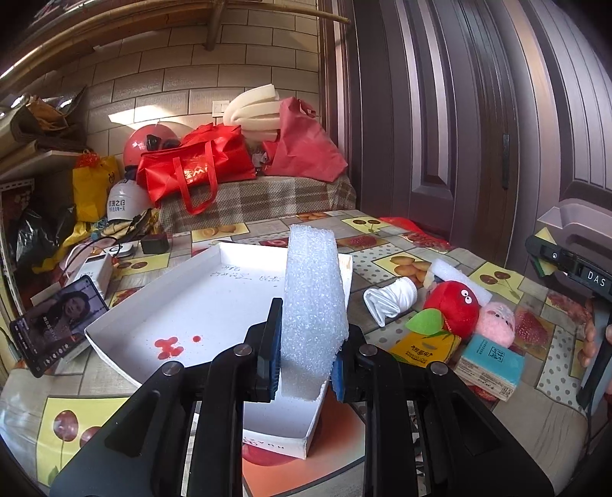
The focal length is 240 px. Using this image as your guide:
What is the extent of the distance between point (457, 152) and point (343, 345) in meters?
0.838

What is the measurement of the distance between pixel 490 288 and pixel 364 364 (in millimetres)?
390

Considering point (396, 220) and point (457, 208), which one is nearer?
point (457, 208)

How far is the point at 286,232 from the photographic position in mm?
614

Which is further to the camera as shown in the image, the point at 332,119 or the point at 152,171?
the point at 332,119

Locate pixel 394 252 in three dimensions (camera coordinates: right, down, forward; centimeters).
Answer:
(19.8, 0.4, 48.1)

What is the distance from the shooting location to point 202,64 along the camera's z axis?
796mm

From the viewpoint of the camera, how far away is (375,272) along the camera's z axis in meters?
0.403

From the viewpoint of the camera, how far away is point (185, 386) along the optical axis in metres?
0.063

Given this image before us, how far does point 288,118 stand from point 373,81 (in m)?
0.437

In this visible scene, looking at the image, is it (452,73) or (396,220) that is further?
(396,220)

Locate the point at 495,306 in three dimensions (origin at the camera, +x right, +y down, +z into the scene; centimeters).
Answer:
(23.0, 6.6, 20.7)

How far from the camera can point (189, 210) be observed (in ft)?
2.285

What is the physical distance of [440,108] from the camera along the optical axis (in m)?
0.646

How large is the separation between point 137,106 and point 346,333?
1.240 m

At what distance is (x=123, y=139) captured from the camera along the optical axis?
2.505ft

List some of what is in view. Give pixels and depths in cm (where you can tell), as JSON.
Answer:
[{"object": "rolled cloth", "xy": [390, 300], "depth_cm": 25.8}, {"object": "white tray", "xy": [161, 306], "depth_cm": 28.3}, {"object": "table", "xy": [543, 417]}]

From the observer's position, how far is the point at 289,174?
0.829 metres
